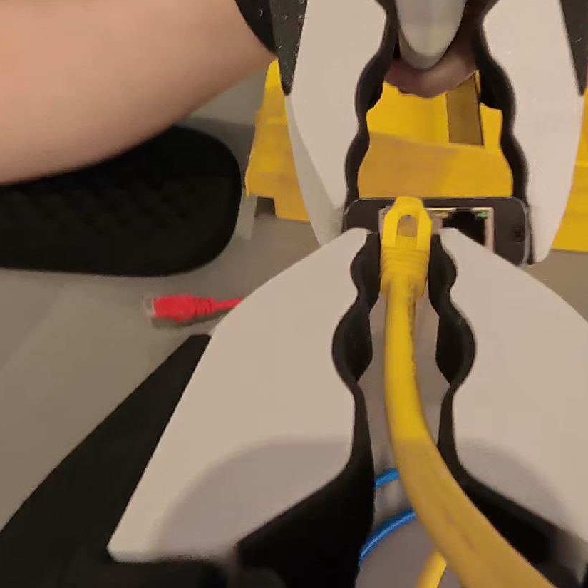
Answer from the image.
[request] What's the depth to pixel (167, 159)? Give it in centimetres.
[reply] approximately 42.0 centimetres
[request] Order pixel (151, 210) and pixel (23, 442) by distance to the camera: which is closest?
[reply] pixel (23, 442)
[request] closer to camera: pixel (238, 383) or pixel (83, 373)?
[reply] pixel (238, 383)
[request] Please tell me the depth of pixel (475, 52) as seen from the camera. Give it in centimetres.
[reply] approximately 18.0 centimetres
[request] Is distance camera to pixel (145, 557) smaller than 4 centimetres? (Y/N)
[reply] N
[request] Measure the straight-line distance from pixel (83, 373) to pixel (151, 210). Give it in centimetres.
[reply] approximately 10.9 centimetres
